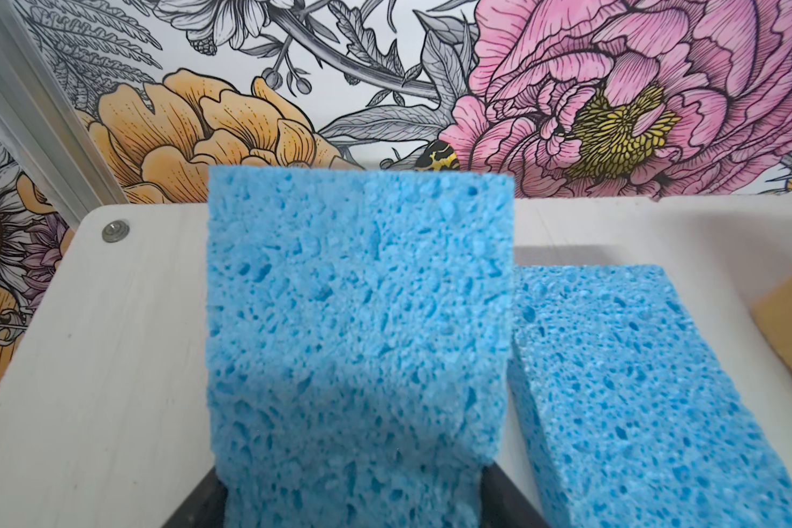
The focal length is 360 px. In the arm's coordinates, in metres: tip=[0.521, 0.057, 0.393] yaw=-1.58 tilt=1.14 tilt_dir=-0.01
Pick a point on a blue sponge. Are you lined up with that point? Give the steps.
Blue sponge: at (671, 497)
Where the gripper would land if lowered straight down: (352, 502)
Gap right in the picture ≈ 0.097 m
Gap up in the picture ≈ -0.001 m
Picture right, in the arm's axes = (cos(yaw), sin(yaw)) = (cos(-1.58), sin(-1.58)) = (-0.009, -1.000)
Picture up, in the arm's axes = (-sin(yaw), cos(yaw)) = (1.000, -0.009)
Move = gap right × picture right + gap up × picture up = 0.097 × (-0.009, -1.000) + (-0.001) × (1.000, -0.009) = (-0.002, -0.097) m
Target = tip + move = (0.521, 0.057) + (-0.002, -0.097) = (0.519, -0.040) m
Distance to move = √((-0.002)² + (-0.097)²) = 0.097 m
Lined up (within 0.02 m)? 0.097 ≥ 0.02, so no
